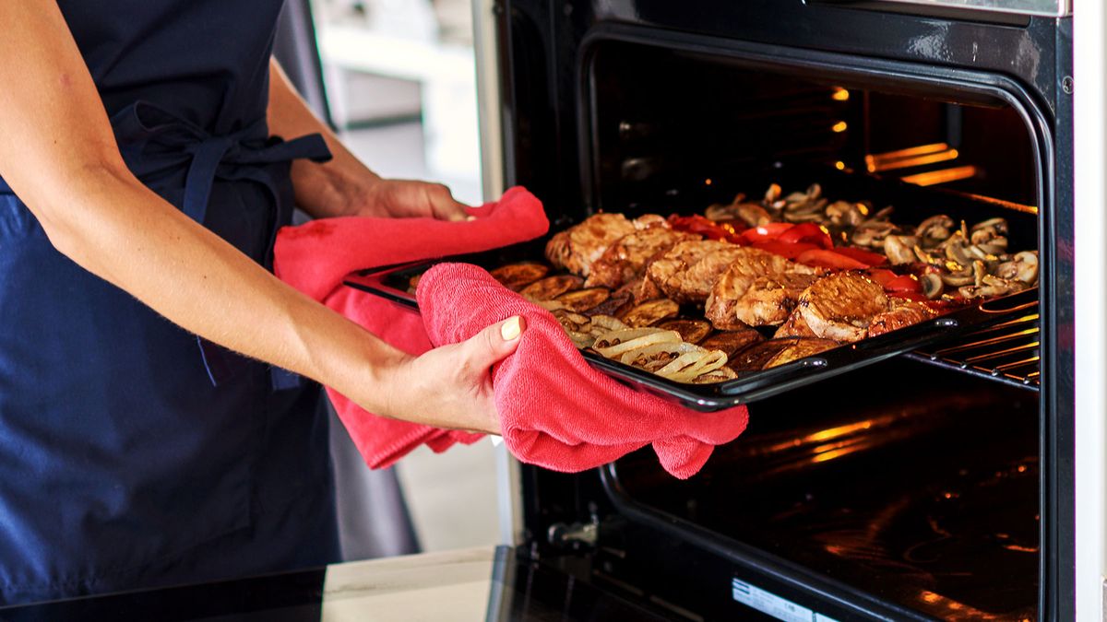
closest to lens, the browned food at (x=593, y=240) or the baking tray at (x=799, y=368):
the baking tray
the browned food at (x=593, y=240) to the sliced onion at (x=633, y=340) dist:
0.26 meters
line length the red kitchen towel at (x=564, y=385) to the roasted potato slice at (x=757, y=354):
0.15 meters
distance camera to the sliced onion at (x=633, y=340):
1.33 meters
depth of the roasted potato slice at (x=757, y=354):
1.31 meters
